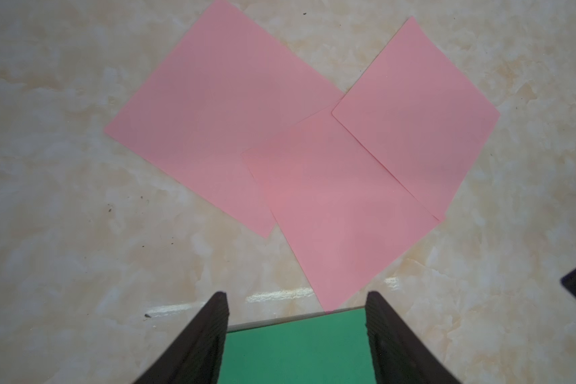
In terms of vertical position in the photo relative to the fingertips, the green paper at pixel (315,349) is further down.
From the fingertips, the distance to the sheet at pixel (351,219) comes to 0.18 m.
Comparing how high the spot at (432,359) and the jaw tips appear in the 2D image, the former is lower.
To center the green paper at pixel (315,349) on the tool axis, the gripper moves 0.02 m right and 0.17 m down.
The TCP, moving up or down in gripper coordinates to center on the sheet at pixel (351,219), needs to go 0.07 m down.
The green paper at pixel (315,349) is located 0.18 m from the end effector's fingertips.
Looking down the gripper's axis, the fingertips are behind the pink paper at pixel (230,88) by 0.20 m.
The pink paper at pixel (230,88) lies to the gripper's left.
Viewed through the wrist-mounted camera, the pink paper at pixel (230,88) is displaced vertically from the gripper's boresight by 0.06 m up.
